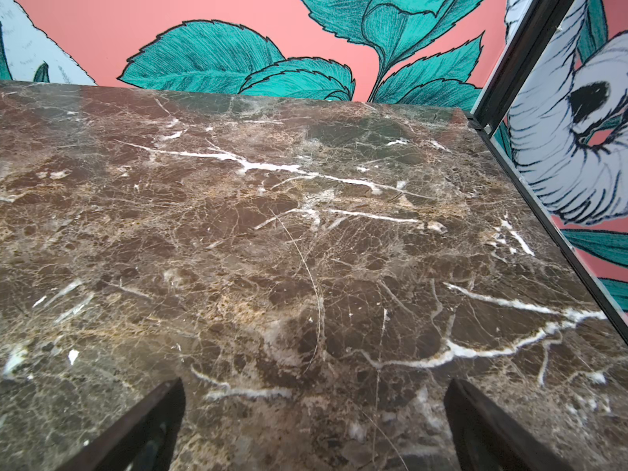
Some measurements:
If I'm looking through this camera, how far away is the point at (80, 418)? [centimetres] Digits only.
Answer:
13.4
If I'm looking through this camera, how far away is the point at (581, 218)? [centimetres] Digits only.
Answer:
28.8
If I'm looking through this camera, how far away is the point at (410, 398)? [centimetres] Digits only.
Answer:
15.1
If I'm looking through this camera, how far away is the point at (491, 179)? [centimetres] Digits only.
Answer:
28.5
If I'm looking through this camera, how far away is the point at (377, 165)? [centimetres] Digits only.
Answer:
28.7
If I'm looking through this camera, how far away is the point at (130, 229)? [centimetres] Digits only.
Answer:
21.2
